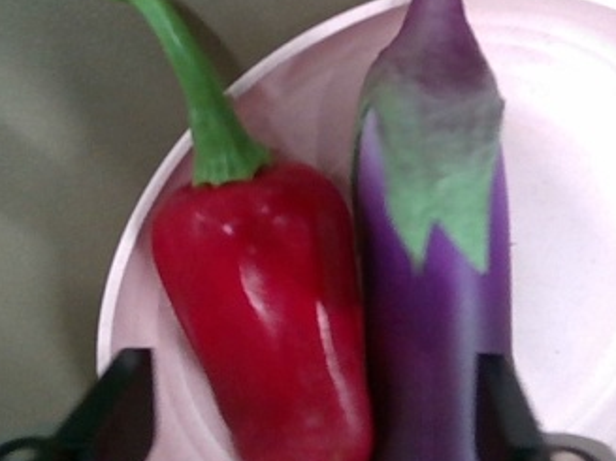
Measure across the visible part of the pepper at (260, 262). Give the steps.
Physical size: about 4.3 cm
Endpoints: (162, 280), (355, 245)
Apparent size = sqrt((355 - 162)^2 + (280 - 245)^2) = 196 px
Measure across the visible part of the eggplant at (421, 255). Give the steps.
Physical size: about 3.4 cm
Endpoints: (362, 258), (509, 251)
Apparent size = sqrt((509 - 362)^2 + (258 - 251)^2) = 147 px
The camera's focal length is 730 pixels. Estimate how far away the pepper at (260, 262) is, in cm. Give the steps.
Depth = focal length * physical size / apparent size = 730 * 4.3 / 196 = 16.0 cm
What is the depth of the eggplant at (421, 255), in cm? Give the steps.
Depth = focal length * physical size / apparent size = 730 * 3.4 / 147 = 16.9 cm
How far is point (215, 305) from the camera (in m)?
0.16
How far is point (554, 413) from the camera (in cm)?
24.3
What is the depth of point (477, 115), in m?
0.16
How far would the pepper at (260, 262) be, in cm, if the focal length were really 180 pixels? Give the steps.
Depth = focal length * physical size / apparent size = 180 * 4.3 / 196 = 3.9 cm
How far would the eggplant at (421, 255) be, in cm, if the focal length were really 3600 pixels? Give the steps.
Depth = focal length * physical size / apparent size = 3600 * 3.4 / 147 = 83.3 cm
